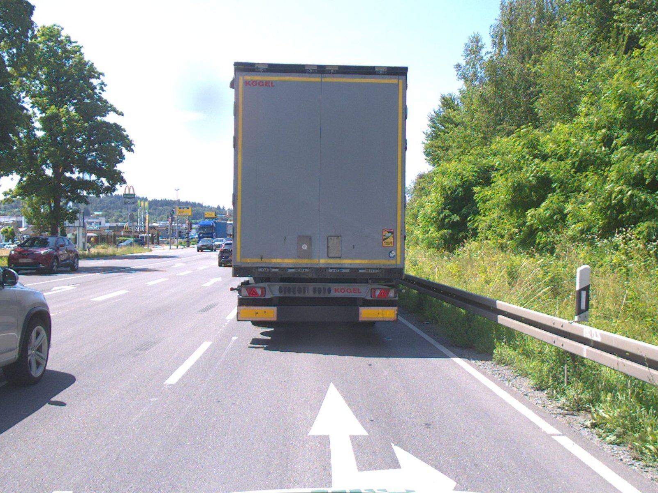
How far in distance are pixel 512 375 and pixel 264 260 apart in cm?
377

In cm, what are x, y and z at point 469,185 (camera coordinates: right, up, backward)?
(607, 253, -2872)

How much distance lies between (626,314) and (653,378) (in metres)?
7.00

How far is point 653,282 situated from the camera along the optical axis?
11186 mm

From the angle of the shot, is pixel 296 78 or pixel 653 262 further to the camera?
pixel 653 262

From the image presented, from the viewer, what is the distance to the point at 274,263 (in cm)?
963

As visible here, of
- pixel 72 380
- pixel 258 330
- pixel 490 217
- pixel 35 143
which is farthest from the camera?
pixel 35 143

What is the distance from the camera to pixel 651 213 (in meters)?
14.1

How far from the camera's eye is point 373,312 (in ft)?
32.1

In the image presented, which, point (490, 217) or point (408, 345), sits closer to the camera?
point (408, 345)

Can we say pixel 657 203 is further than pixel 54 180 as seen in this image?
No

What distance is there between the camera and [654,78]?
14598 mm

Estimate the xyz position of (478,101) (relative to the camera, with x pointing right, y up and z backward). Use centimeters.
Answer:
(806, 747, -3583)

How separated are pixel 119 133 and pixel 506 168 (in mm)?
40461

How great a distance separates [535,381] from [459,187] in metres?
22.0

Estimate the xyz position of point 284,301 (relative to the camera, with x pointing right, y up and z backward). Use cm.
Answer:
(-70, -83, -1058)

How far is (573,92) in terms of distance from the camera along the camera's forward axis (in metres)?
22.9

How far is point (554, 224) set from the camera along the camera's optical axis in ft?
65.8

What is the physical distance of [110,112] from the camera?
53.8 metres

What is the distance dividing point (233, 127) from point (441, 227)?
70.7 ft

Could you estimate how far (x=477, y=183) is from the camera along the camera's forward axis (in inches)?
1181

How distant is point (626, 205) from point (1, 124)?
3192 centimetres

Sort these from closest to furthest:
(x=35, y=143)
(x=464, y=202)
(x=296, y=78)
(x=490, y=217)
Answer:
(x=296, y=78) → (x=490, y=217) → (x=464, y=202) → (x=35, y=143)
